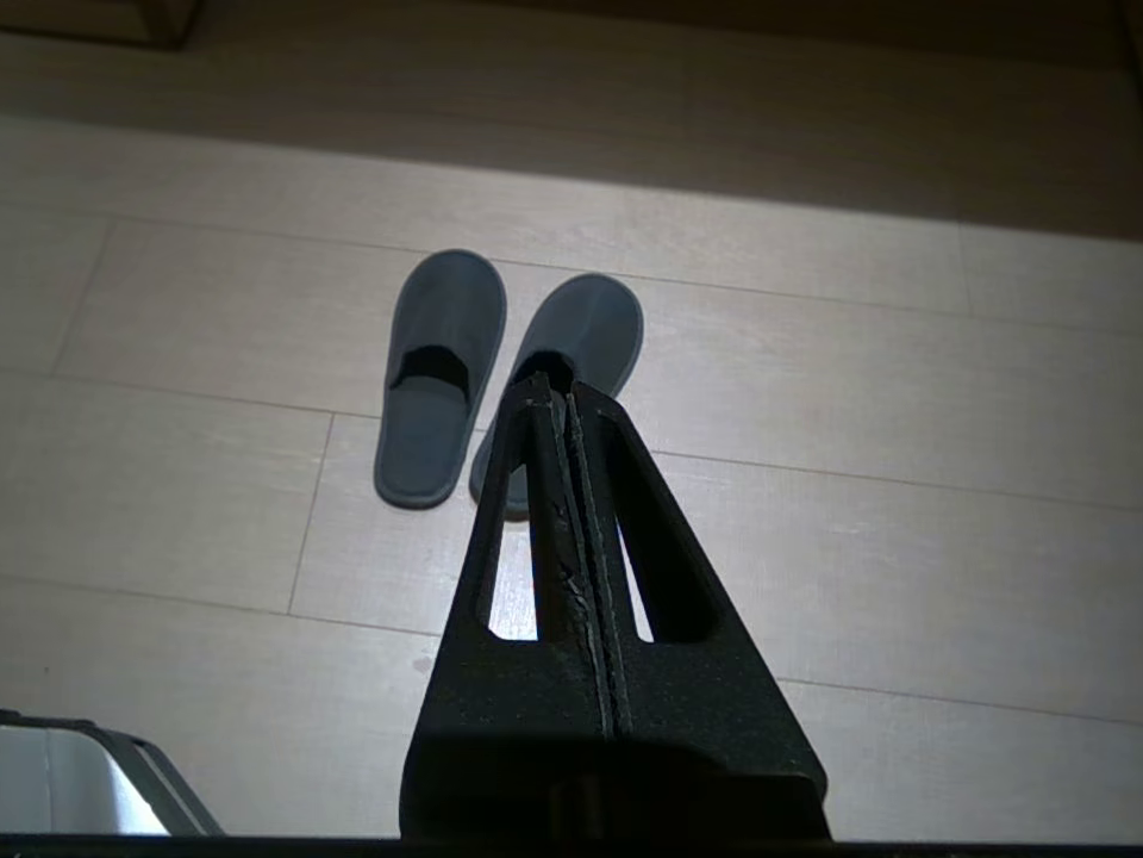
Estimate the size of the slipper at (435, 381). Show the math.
Actual size: about 26.8 cm
Opposite edges: (407, 508), (464, 251)
Size in the image = sqrt((464 - 407)^2 + (508 - 251)^2) = 263 px
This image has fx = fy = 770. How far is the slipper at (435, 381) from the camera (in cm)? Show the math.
Distance from the camera = focal length * actual size / size in the image = 770 * 26.8 / 263 = 78.5 cm
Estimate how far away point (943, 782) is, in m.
0.631
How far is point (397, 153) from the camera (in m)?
0.875
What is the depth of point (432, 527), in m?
0.708
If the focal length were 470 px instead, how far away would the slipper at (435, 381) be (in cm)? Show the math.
Distance from the camera = focal length * actual size / size in the image = 470 * 26.8 / 263 = 47.9 cm
